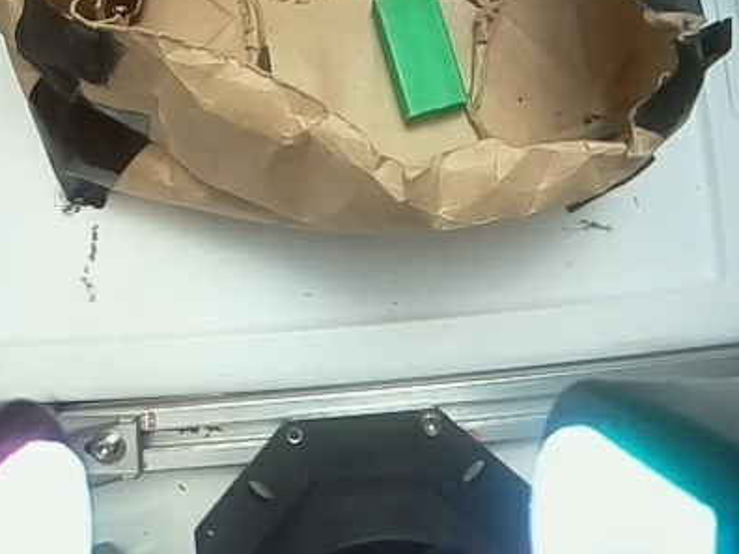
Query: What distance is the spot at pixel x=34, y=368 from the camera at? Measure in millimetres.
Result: 279
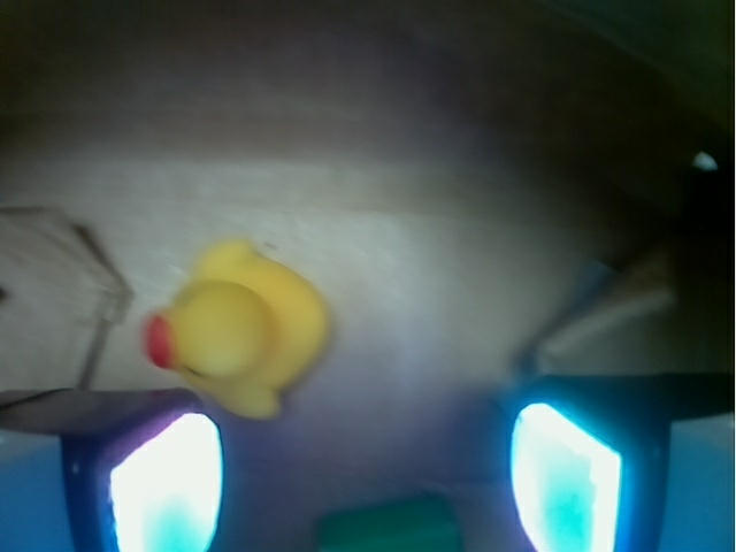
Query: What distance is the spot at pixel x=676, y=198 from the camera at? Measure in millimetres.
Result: 89
